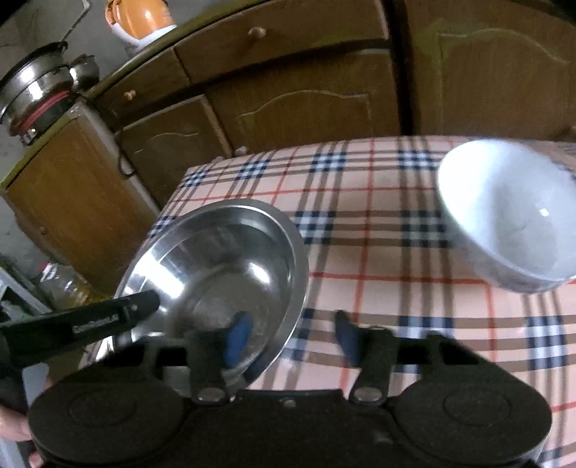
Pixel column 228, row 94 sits 18.0 inches from the camera.
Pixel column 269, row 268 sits 7.5 inches from the camera.
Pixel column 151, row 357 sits 2.7 inches from the camera.
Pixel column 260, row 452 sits 1.6 inches from the camera.
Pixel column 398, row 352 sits 3.1 inches from the camera.
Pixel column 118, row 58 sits 31.3 inches from the camera.
